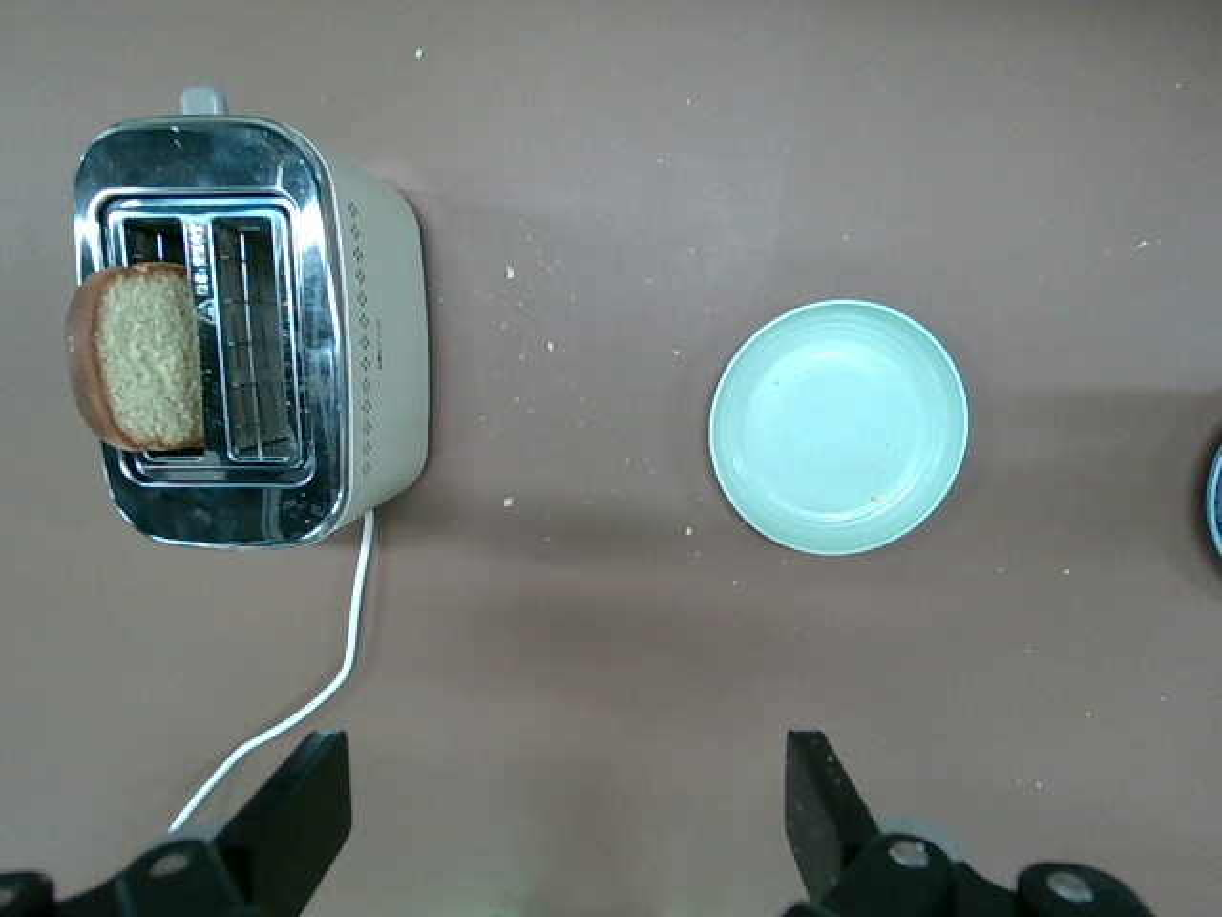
For someone behind the camera facing the same way, is the toaster on their left-hand side?
A. no
B. yes
B. yes
With 12 o'clock as straight ahead, which is closer to the direction of the toaster for a viewer in front of the camera looking back at it: 3 o'clock or 9 o'clock?
A. 9 o'clock
B. 3 o'clock
B. 3 o'clock
